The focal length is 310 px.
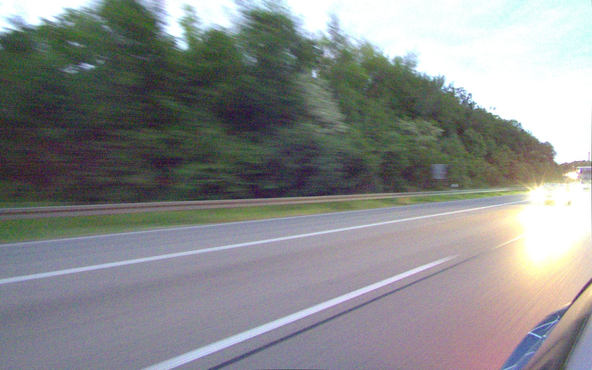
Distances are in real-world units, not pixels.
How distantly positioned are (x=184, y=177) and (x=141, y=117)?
7726 millimetres

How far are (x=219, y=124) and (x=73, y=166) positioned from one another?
1251 centimetres

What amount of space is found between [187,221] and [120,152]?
15.1 metres

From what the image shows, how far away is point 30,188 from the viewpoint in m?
27.7

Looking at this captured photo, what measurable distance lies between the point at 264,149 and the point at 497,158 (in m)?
70.7

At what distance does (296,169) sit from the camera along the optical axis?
2582 cm

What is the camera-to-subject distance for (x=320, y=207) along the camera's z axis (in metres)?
16.3

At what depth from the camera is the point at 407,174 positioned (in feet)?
145

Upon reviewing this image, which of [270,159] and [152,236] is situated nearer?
[152,236]

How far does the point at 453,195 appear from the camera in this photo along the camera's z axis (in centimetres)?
2750

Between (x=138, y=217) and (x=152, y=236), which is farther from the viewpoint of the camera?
(x=138, y=217)

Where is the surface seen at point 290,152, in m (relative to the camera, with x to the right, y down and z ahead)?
(-0.13, -2.29, 25.01)

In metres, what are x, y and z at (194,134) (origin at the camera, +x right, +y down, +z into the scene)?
(-7.80, -3.64, 24.49)

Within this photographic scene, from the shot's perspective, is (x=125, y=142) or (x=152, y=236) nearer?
(x=152, y=236)

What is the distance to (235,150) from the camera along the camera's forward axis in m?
23.1

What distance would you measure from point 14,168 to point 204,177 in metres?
17.2

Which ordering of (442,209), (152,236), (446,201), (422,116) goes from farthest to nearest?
1. (422,116)
2. (446,201)
3. (442,209)
4. (152,236)

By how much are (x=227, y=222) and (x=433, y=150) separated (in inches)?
1457

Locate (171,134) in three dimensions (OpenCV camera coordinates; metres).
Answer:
(-9.60, -3.59, 24.44)

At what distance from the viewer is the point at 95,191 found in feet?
76.5

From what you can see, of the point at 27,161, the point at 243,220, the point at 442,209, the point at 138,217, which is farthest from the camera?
the point at 27,161

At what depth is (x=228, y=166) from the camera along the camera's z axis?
24.0m

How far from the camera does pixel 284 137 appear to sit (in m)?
26.7
